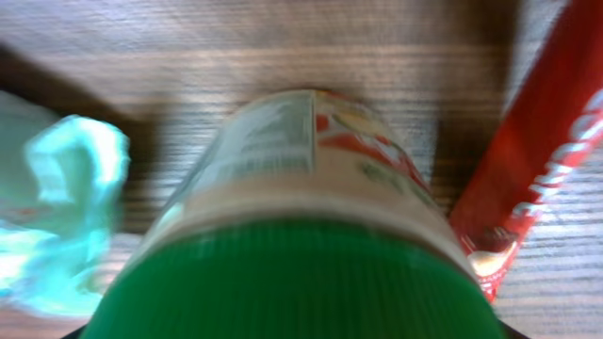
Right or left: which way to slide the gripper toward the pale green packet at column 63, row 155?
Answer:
left
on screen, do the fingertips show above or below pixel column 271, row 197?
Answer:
below
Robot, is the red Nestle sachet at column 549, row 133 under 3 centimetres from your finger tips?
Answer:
nope
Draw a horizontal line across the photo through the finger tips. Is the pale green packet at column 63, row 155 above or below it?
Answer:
above
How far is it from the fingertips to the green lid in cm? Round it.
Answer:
~5 centimetres
